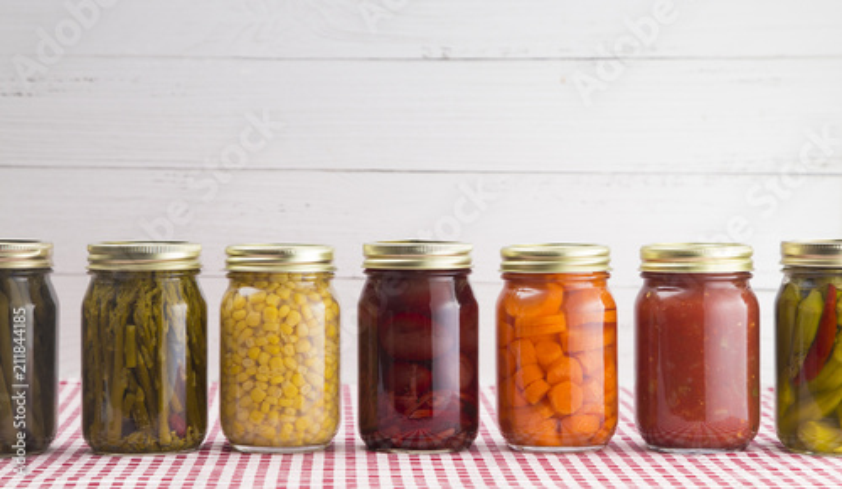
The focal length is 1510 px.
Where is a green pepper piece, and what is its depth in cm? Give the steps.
Pixel: (805, 331)
Endpoints: (792, 378), (817, 290)
Apparent size = √((817 - 792)² + (378 - 290)²) = 91 px
Physical size ≈ 5.6 cm
Depth = focal length × physical size / apparent size = 1510 × 5.6 / 91 = 92.9 cm
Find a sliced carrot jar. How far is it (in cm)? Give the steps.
Pixel: (556, 348)
Endpoints: (554, 243), (558, 451)
Apparent size = √((558 - 554)² + (451 - 243)²) = 208 px
Physical size ≈ 12.9 cm
Depth = focal length × physical size / apparent size = 1510 × 12.9 / 208 = 93.6 cm
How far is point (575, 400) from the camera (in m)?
0.935
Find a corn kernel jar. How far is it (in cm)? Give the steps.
Pixel: (280, 348)
Endpoints: (280, 245), (280, 452)
Apparent size = 452 - 245 = 207 px
Physical size ≈ 12.9 cm
Depth = focal length × physical size / apparent size = 1510 × 12.9 / 207 = 94.1 cm
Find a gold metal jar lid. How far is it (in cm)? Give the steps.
Pixel: (696, 257)
Endpoints: (640, 258), (750, 257)
Apparent size = √((750 - 640)² + (258 - 257)²) = 110 px
Physical size ≈ 6.9 cm
Depth = focal length × physical size / apparent size = 1510 × 6.9 / 110 = 94.7 cm
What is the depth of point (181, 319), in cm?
93.6
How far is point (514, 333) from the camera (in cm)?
94.4
